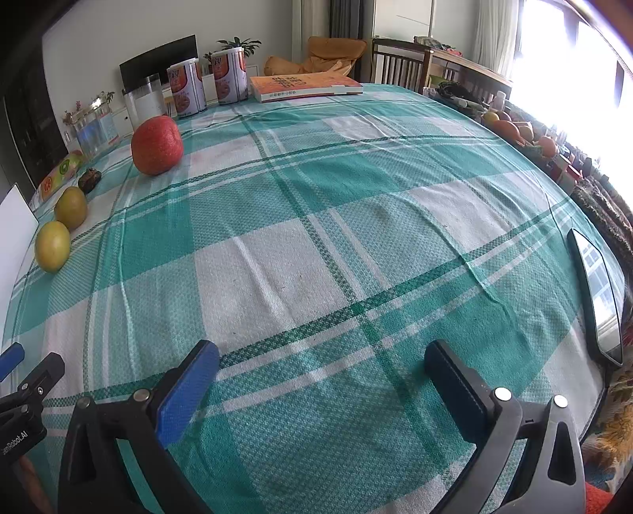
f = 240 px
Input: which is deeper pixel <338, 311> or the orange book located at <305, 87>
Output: orange book located at <305, 87>
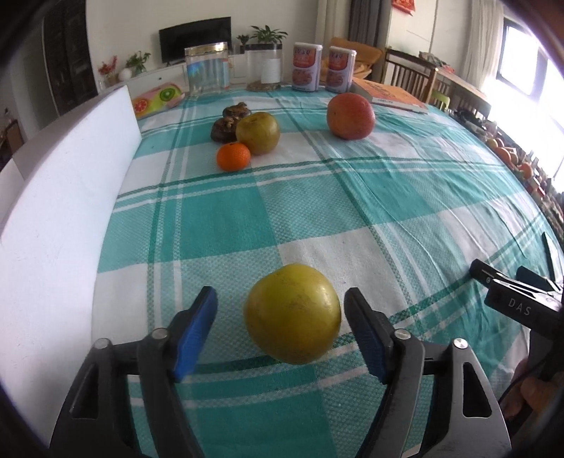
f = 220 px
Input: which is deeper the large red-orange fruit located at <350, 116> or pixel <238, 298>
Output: large red-orange fruit located at <350, 116>
